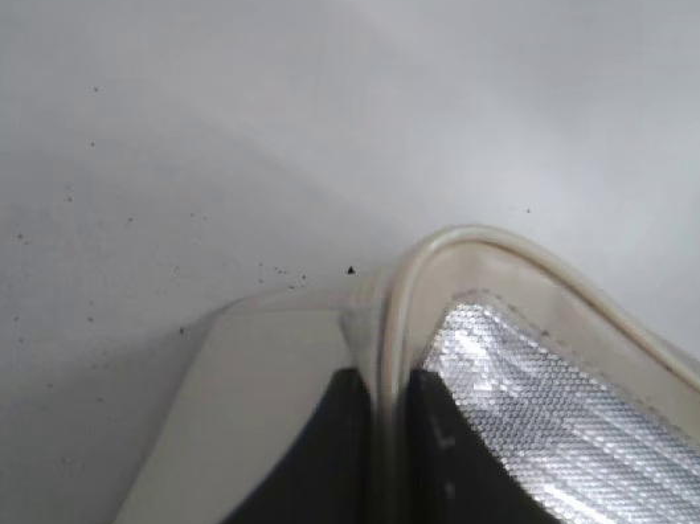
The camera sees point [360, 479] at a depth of 9.3 centimeters.
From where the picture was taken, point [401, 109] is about 28.3 centimeters away.
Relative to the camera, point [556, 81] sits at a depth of 31.5 centimeters.
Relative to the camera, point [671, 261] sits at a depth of 32.9 centimeters.
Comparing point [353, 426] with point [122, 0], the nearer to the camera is point [353, 426].
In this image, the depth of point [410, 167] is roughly 28.1 centimeters.
